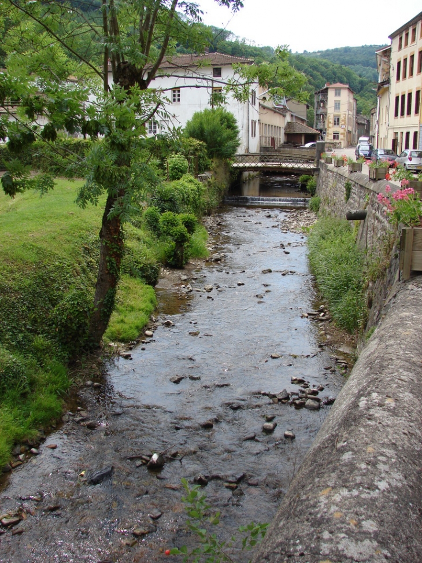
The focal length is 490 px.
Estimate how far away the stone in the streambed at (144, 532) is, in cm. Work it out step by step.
Edges: (132, 534), (156, 528)
Physical span ≈ 23.3 cm
Span in pixels = √((156 − 132)² + (534 − 528)²) = 25 px
Depth = focal length × physical span ÷ span in pixels = 490 × 23.3 ÷ 25 = 456.7 cm
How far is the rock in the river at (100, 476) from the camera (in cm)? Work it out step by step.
Edges: (87, 483), (113, 468)
Physical span ≈ 32.6 cm
Span in pixels = √((113 − 87)² + (483 − 468)²) = 30 px
Depth = focal length × physical span ÷ span in pixels = 490 × 32.6 ÷ 30 = 532.5 cm
